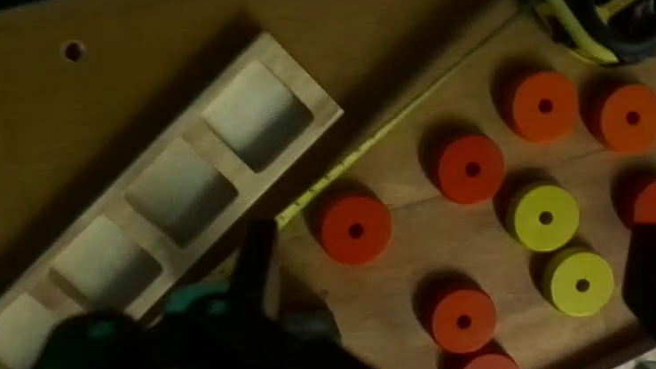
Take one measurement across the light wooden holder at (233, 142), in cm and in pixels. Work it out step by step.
Actual size: about 5.4 cm
Opposite edges: (101, 196), (182, 275)
Apparent size = sqrt((182 - 101)^2 + (275 - 196)^2) = 113 px
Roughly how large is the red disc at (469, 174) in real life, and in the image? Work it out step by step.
Actual size: about 3.5 cm
Opposite edges: (469, 135), (469, 204)
Apparent size = 204 - 135 = 69 px
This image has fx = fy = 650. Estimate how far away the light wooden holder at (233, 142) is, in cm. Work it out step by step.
Distance = focal length * actual size / apparent size = 650 * 5.4 / 113 = 31.1 cm
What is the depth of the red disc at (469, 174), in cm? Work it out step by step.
Distance = focal length * actual size / apparent size = 650 * 3.5 / 69 = 33.0 cm
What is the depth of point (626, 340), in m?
0.365
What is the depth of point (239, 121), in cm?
31.7
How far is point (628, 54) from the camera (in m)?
0.308
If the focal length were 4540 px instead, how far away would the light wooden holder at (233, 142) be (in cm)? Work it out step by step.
Distance = focal length * actual size / apparent size = 4540 * 5.4 / 113 = 217.0 cm
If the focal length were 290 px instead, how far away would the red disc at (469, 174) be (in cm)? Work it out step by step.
Distance = focal length * actual size / apparent size = 290 * 3.5 / 69 = 14.7 cm
